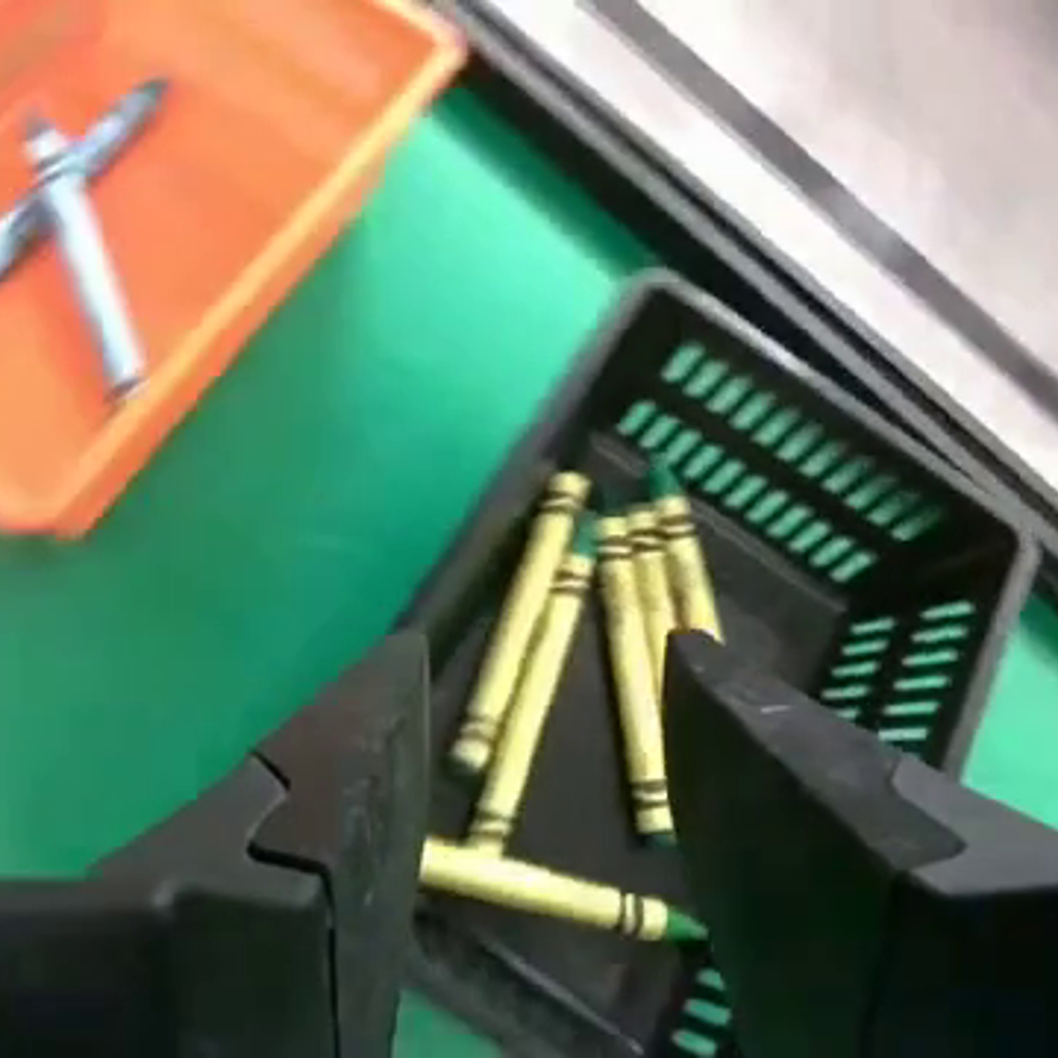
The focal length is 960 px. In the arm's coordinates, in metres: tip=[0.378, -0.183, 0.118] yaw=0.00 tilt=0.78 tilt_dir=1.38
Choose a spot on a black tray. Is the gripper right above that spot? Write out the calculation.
Black tray: pixel (918, 589)
Going straight down, the gripper lands at: (424, 803)
Error right in the picture ≈ 0.118 m
Error up in the picture ≈ 0.051 m
Picture right, in the arm's axes = (cos(yaw), sin(yaw)) = (cos(0.00), sin(0.00)) = (1.000, 0.000)
Picture up, in the arm's axes = (-sin(yaw), cos(yaw)) = (0.000, 1.000)
Move = error right × picture right + error up × picture up = 0.118 × (1.000, 0.000) + 0.051 × (0.000, 1.000) = (0.118, 0.051) m
Goal = tip + move = (0.378, -0.183) + (0.118, 0.051) = (0.496, -0.132) m
Length of the move = √(0.118² + 0.051²) = 0.129 m
Lined up (within 0.02 m)? 0.129 ≥ 0.02, so no
